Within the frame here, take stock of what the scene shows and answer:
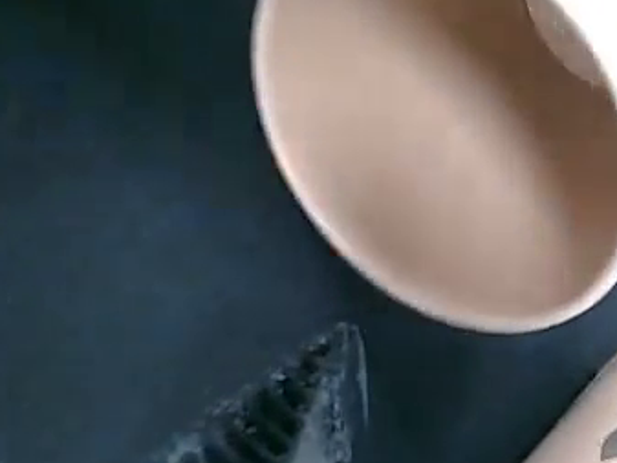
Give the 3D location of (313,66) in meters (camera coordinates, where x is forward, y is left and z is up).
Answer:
(0.157, -0.001, 0.031)

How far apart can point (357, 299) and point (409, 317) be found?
16 millimetres

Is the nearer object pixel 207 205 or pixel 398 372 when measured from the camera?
pixel 207 205

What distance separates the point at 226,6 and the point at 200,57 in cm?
1.2

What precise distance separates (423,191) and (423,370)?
5.0 cm

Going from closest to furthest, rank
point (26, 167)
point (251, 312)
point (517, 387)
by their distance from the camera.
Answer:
point (26, 167), point (251, 312), point (517, 387)

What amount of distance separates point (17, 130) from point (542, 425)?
0.509ft

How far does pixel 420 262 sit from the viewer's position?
16.5 cm

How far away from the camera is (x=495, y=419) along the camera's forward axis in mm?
213

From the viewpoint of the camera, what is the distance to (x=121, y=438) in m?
0.16

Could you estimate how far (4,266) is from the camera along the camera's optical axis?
144mm

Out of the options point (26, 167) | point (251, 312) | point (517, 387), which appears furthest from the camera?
point (517, 387)

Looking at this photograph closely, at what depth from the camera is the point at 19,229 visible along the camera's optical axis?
0.475 ft

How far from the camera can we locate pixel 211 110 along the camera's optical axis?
0.16m

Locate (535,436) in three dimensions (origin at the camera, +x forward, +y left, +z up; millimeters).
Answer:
(223, -62, -57)

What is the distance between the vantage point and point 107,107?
5.99 inches

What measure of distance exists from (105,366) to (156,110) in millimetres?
47

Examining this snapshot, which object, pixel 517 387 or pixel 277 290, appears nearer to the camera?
pixel 277 290

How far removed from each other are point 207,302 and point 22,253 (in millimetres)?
35

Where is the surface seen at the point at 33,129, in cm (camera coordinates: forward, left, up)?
(14.6, 4.5, 1.7)

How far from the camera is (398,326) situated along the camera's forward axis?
193 mm

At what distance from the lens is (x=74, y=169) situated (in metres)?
0.15
